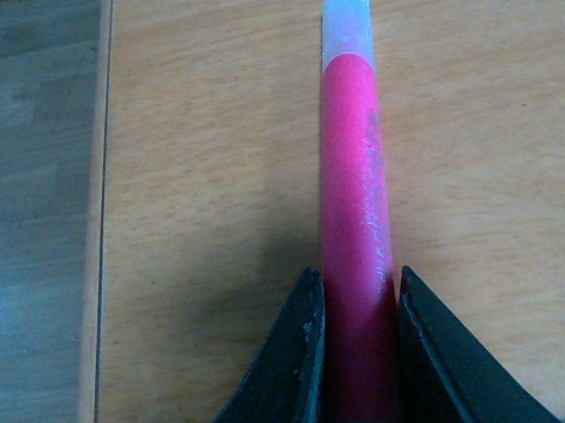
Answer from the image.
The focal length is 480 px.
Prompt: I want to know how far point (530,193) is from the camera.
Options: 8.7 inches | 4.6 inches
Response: 4.6 inches

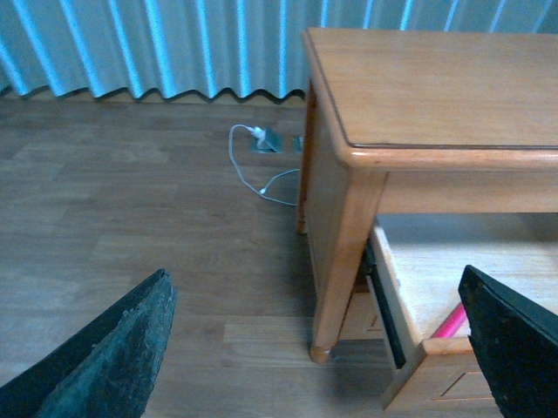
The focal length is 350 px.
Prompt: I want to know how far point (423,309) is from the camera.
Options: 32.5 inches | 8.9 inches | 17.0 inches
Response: 17.0 inches

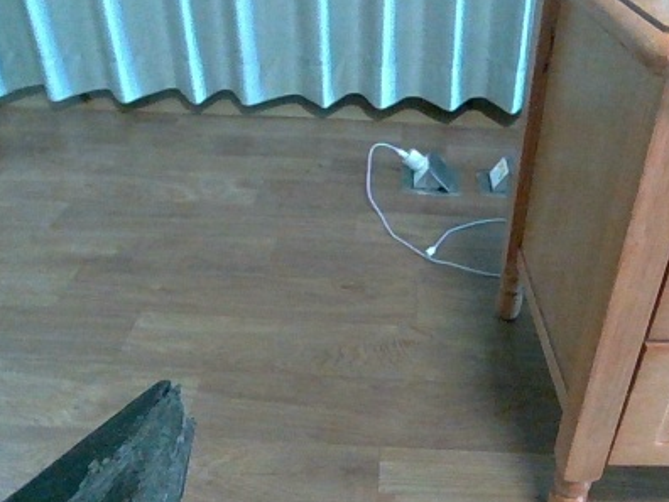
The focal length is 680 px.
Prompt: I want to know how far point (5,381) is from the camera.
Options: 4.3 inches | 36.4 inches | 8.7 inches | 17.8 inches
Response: 36.4 inches

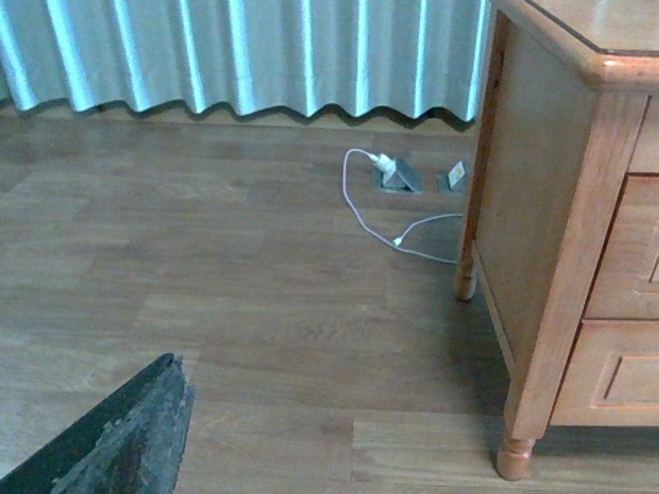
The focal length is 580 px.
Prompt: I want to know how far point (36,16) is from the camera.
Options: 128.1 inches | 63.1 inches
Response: 63.1 inches

